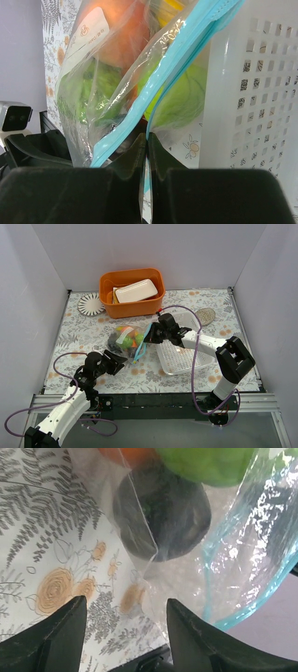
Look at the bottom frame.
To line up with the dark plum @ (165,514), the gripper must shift right.
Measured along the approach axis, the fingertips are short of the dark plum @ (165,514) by 3.2 cm.
